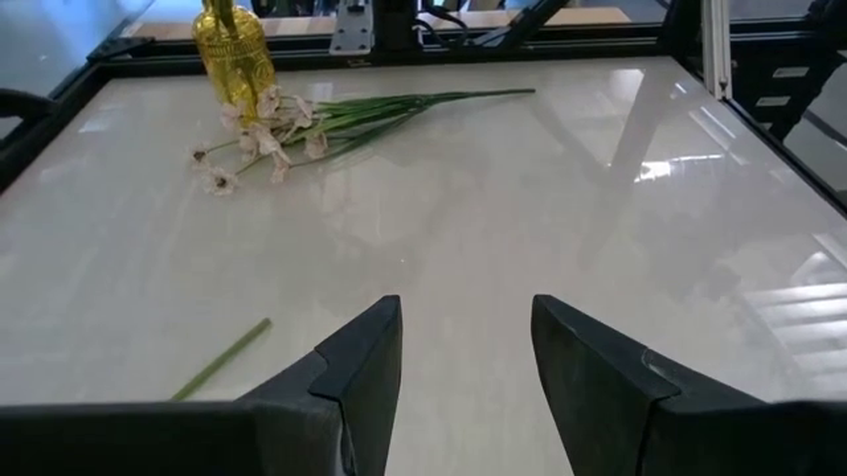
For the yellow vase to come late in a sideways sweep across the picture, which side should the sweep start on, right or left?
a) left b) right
b)

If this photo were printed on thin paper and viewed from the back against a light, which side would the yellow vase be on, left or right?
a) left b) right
b)

